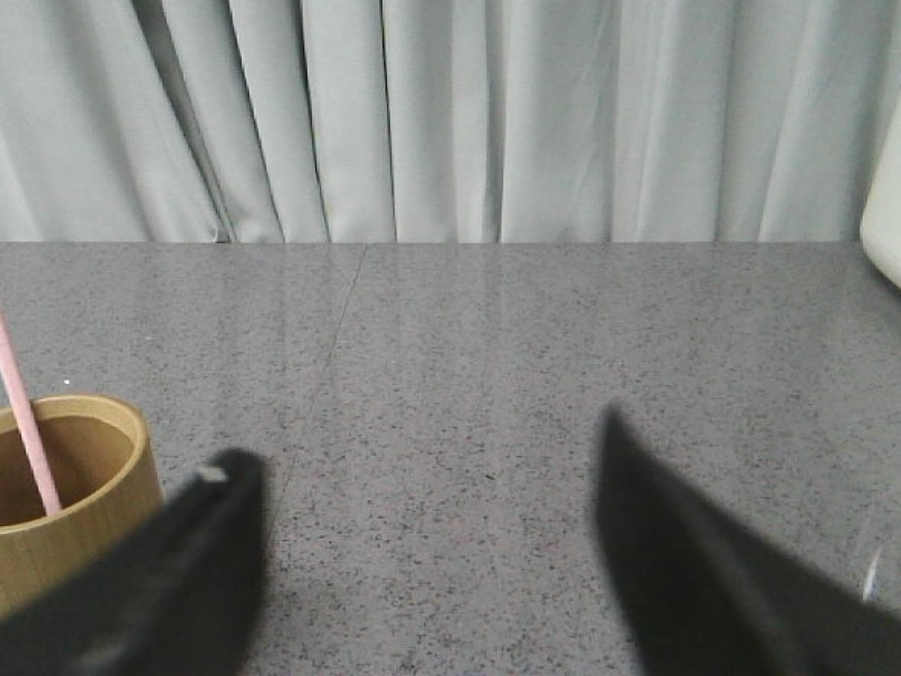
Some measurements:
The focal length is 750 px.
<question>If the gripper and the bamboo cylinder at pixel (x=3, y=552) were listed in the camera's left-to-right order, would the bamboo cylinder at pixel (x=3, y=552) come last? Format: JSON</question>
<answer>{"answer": "no"}</answer>
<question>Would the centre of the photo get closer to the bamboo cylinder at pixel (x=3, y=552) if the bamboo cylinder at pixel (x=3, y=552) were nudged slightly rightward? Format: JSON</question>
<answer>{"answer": "yes"}</answer>
